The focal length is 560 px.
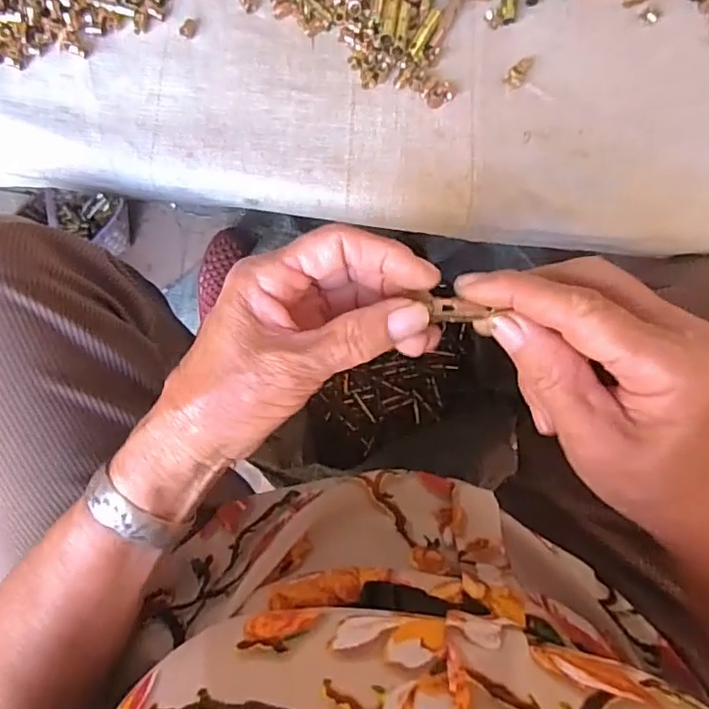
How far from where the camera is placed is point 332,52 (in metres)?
0.37

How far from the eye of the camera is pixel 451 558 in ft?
1.08

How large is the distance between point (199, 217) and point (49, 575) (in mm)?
612

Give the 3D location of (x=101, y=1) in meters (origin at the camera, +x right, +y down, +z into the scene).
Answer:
(-0.174, -0.244, 0.346)

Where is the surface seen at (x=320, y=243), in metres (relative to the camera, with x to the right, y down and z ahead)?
(-0.016, -0.049, 0.243)

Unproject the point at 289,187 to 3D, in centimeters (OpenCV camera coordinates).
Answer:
(-4.4, -11.1, 36.0)

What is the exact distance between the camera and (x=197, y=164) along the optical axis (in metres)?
0.35

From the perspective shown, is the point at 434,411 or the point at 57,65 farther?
the point at 434,411

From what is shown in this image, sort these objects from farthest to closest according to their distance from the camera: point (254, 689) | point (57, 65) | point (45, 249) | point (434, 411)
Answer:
point (434, 411) → point (57, 65) → point (45, 249) → point (254, 689)

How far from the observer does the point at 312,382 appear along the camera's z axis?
239 mm

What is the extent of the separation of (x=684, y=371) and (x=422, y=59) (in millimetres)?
259

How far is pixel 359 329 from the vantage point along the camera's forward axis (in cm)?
23.8

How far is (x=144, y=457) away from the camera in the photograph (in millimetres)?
247

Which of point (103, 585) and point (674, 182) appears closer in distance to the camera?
point (103, 585)

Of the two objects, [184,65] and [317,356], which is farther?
[184,65]

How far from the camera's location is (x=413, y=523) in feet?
1.16

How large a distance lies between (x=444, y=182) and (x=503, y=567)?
0.23m

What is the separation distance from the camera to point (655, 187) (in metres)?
0.37

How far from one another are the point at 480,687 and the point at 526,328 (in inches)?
5.03

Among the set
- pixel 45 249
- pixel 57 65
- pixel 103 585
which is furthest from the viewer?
pixel 57 65

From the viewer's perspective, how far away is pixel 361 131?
1.196 ft

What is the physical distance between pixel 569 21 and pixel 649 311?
0.855 feet

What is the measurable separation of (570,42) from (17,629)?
0.47 meters
